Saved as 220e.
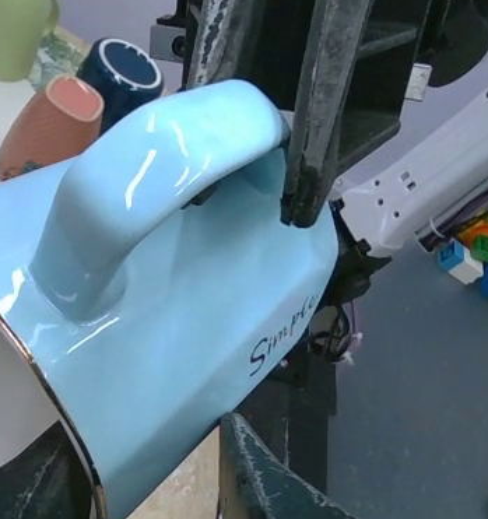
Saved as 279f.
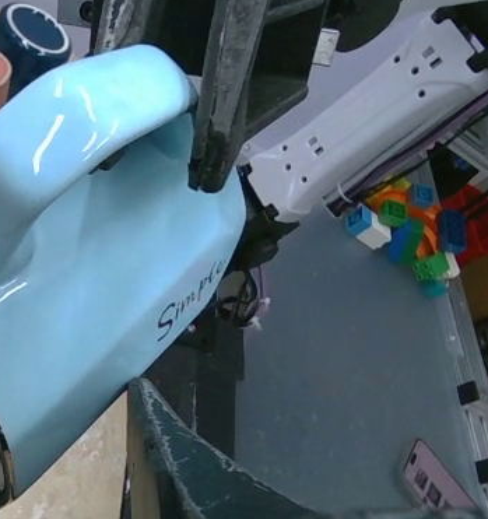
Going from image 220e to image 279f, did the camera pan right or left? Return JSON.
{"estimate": "right"}
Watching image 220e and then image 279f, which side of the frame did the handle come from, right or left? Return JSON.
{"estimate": "right"}
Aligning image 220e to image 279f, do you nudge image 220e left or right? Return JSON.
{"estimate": "left"}
